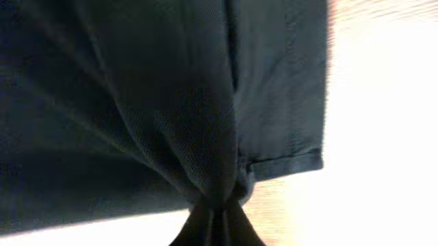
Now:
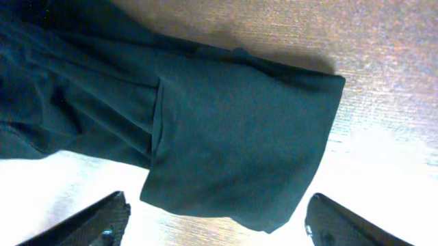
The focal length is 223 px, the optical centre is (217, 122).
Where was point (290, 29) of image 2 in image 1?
out of view
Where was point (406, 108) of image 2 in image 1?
out of view
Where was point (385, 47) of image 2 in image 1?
out of view
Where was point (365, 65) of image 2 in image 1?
out of view
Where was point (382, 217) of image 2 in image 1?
[386, 29]
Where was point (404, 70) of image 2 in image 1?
out of view
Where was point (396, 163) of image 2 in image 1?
out of view
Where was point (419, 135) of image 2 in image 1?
out of view
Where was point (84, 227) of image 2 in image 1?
on the gripper
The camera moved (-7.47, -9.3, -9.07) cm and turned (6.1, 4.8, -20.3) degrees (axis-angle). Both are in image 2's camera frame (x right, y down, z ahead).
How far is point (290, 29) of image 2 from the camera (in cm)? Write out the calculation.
Match in image 1: out of view, so can't triangulate
Estimated depth ≈ 19.2 cm
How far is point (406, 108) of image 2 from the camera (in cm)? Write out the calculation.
Match in image 1: out of view, so can't triangulate
Estimated depth ≈ 18.4 cm
